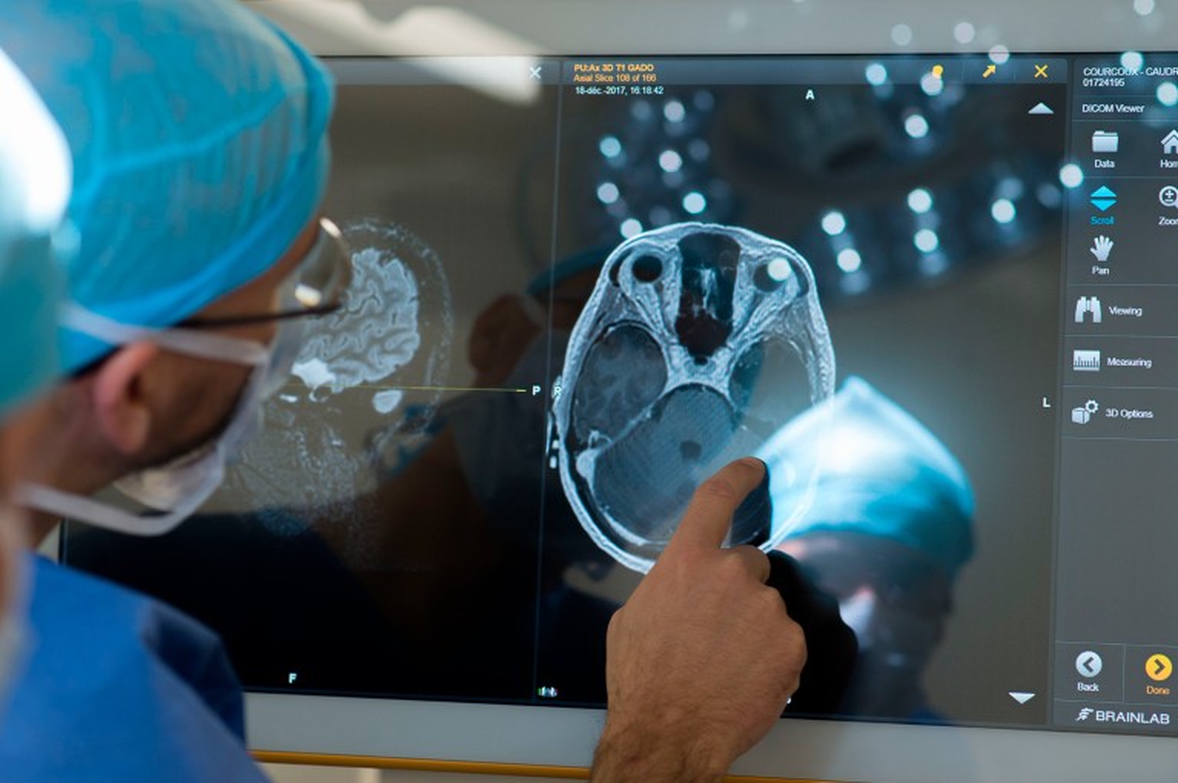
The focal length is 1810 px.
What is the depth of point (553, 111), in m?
1.23
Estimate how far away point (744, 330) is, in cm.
119.2
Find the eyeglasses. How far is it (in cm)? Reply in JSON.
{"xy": [303, 284], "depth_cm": 103.1}
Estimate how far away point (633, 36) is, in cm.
122.4
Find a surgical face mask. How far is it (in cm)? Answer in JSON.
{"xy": [195, 464], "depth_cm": 102.2}
